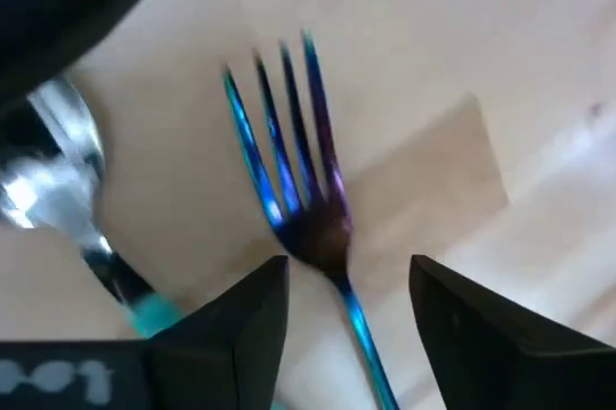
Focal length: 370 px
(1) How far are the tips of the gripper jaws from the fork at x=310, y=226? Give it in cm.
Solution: 1.9 centimetres
